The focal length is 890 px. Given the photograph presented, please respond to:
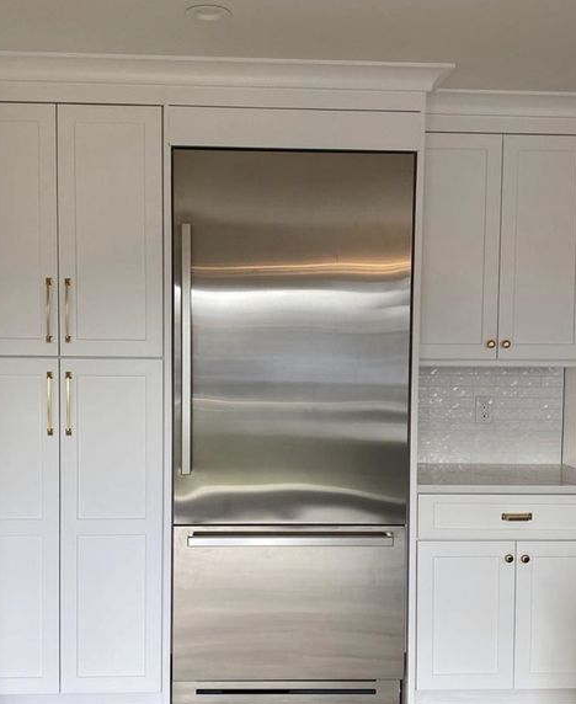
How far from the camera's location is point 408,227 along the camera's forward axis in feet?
11.2

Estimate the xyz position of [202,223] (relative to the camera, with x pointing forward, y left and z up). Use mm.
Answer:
(3342, 316, 472)

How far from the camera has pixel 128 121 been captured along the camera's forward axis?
3.37 metres

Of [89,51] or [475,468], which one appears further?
[475,468]

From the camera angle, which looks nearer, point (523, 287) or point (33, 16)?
point (33, 16)

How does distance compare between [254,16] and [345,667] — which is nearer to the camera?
[254,16]

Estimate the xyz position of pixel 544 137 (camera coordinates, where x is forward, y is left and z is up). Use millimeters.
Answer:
(3710, -1042, 868)

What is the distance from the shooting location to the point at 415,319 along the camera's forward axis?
3.40 meters

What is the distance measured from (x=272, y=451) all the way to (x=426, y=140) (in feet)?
4.64

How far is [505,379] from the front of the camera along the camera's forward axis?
4046mm

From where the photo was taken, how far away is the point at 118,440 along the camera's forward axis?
11.0ft

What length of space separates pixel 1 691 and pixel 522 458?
2414mm

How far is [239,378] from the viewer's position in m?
3.33

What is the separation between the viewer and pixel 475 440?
13.3ft

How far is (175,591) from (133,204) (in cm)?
146

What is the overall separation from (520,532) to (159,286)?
1.67 meters

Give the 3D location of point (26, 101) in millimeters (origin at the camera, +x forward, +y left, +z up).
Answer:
(3338, 957, 912)

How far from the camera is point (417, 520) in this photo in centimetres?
340

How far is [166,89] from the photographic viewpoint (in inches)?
133

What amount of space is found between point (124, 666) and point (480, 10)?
2.60 m

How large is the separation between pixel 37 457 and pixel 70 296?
616 millimetres
